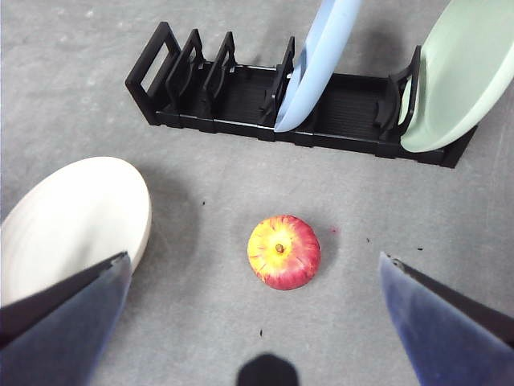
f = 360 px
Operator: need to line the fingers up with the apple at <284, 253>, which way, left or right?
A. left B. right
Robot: B
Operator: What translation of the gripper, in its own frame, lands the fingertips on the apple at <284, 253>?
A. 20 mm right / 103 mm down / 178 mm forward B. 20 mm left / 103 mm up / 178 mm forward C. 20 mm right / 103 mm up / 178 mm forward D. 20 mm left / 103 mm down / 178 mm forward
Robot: A
